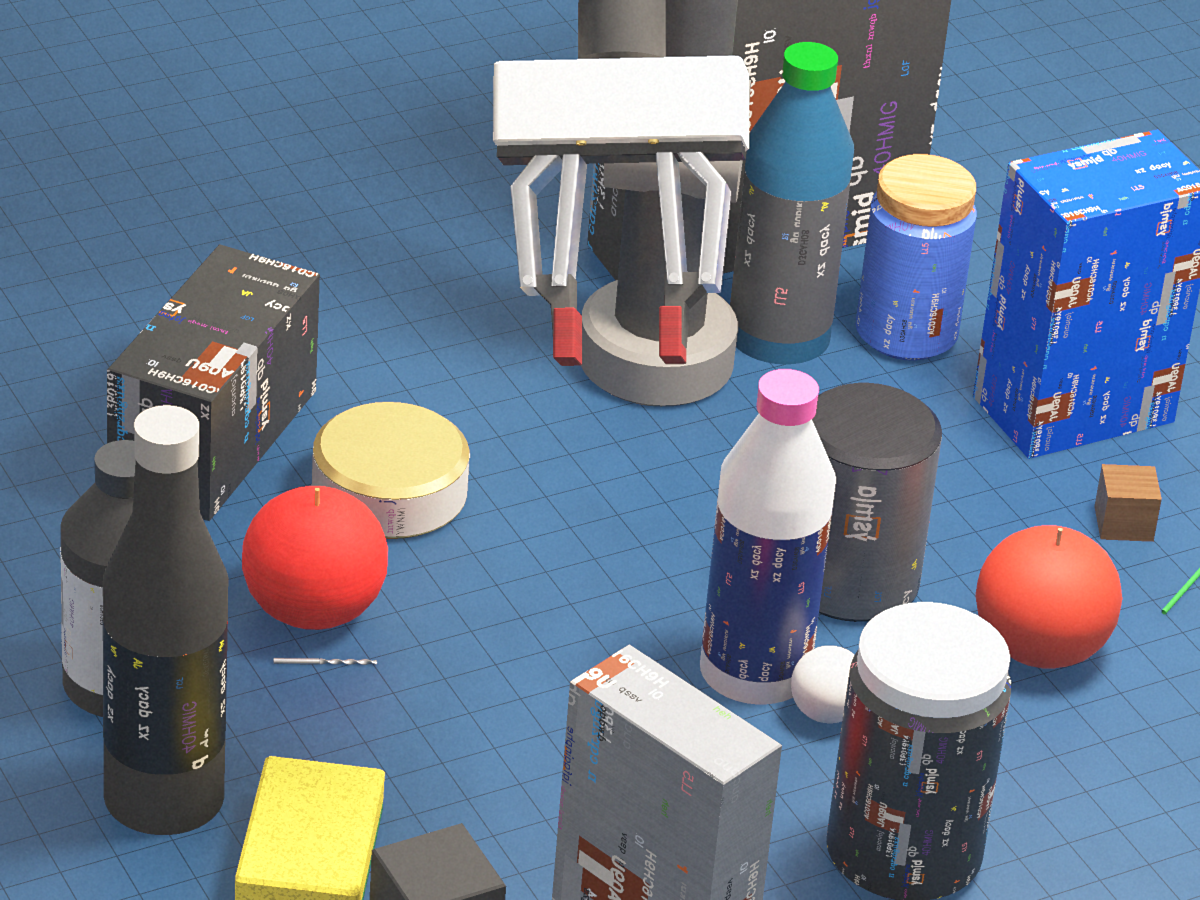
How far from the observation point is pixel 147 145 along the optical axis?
8.362ft

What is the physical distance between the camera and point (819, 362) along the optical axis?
2.417 m

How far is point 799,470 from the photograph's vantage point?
209.1 cm

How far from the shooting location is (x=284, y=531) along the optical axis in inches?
84.83

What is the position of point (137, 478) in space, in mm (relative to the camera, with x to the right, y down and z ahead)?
(-216, 13, 1956)

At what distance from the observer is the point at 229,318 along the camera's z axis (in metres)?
2.271

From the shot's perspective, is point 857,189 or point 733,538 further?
point 857,189

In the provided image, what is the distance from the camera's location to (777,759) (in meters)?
1.869

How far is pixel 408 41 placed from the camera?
266.4cm

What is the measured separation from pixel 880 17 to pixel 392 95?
353 mm

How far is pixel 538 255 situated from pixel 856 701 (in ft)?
0.865

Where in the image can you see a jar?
(919, 751)

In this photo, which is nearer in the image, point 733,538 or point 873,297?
point 733,538

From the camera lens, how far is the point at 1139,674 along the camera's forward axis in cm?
221.2

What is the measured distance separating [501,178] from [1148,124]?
1.382 ft

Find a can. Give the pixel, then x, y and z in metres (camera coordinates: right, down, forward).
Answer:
(876, 496), at (0.144, 0.024, 2.174)

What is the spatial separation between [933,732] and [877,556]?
22.8 cm

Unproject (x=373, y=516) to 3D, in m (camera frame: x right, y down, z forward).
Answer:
(-0.118, 0.035, 2.182)

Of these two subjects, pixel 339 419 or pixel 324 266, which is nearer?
pixel 339 419
